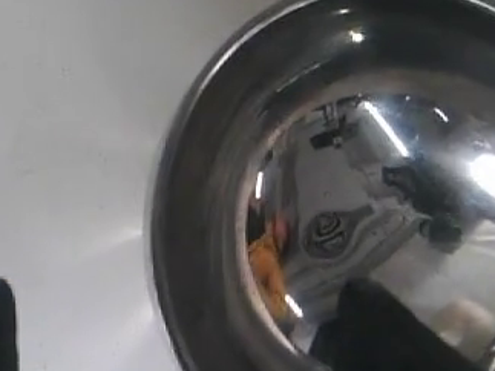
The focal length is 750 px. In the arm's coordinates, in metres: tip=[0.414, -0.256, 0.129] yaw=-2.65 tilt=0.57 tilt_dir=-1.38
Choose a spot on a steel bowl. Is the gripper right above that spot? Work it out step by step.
Steel bowl: at (390, 128)
Going straight down, the gripper lands at: (105, 303)
Error right in the image ≈ 0.066 m
Error up in the image ≈ 0.044 m
Image right, in the arm's axes = (cos(yaw), sin(yaw)) = (cos(-2.65), sin(-2.65)) = (-0.882, -0.472)
Image up, in the arm's axes = (-sin(yaw), cos(yaw)) = (0.472, -0.882)
Move = error right × image right + error up × image up = 0.066 × (-0.882, -0.472) + 0.044 × (0.472, -0.882) = (-0.037, -0.070) m
New position = tip + move = (0.414, -0.256) + (-0.037, -0.070) = (0.377, -0.326) m
Distance to move = √((-0.037)² + (-0.070)²) = 0.079 m
Lined up (within 0.02 m)? 0.079 ≥ 0.02, so no
